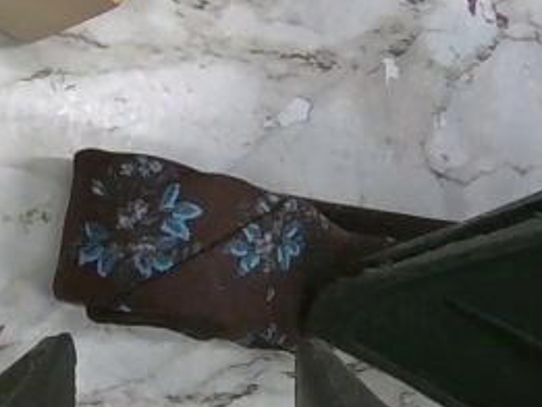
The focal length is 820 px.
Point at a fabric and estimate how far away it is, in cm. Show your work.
Position in the image: (175, 246)
Opposite edges: (233, 339), (259, 190)
Span in pixels = √((259 - 233)² + (339 - 190)²) = 151 px
Physical span ≈ 3.5 cm
Distance = focal length · physical span / span in pixels = 820 · 3.5 / 151 = 19.0 cm
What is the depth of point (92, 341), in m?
0.211
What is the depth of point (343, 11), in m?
0.248
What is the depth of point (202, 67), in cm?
22.3
